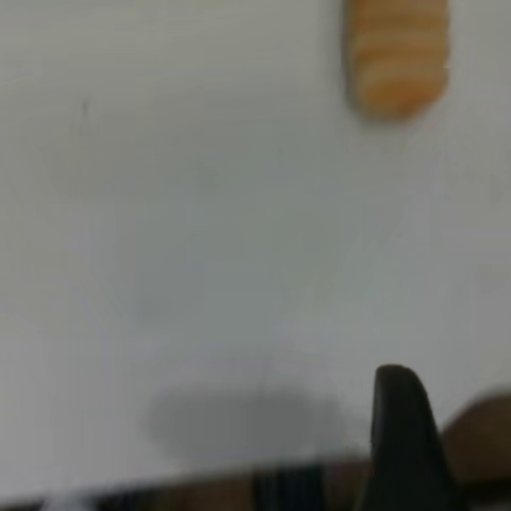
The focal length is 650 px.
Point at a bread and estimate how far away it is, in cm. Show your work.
Location: (396, 37)
Endpoints: (347, 59), (447, 59)
Span in pixels = 447 - 347 = 100 px
True span ≈ 5.8 cm
Depth = focal length * true span / span in pixels = 650 * 5.8 / 100 = 37.7 cm
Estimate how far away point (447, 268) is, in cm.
39.0
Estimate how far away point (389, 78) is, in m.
0.374
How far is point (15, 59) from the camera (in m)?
0.412
